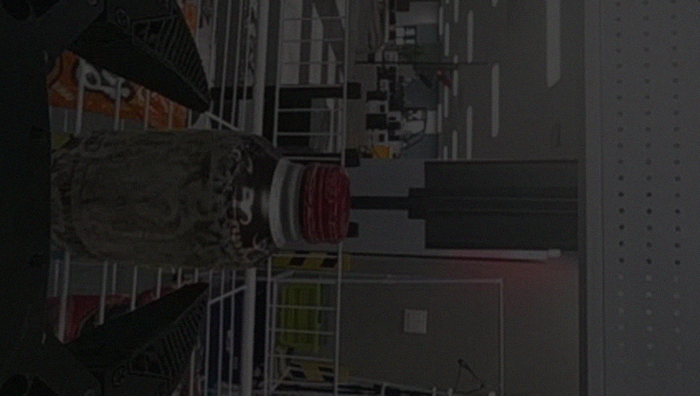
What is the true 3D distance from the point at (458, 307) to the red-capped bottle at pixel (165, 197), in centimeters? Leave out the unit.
196

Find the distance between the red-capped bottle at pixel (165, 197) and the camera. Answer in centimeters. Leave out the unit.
14

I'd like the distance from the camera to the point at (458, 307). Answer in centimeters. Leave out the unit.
189

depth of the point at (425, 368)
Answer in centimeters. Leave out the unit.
189

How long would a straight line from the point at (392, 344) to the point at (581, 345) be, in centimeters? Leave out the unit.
172

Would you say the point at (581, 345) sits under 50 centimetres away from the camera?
Yes

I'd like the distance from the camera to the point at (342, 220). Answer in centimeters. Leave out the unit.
16

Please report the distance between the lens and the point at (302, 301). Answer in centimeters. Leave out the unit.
175

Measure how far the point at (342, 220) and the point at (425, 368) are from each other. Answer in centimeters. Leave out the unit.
199

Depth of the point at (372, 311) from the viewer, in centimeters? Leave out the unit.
197

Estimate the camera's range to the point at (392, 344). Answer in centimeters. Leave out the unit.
193

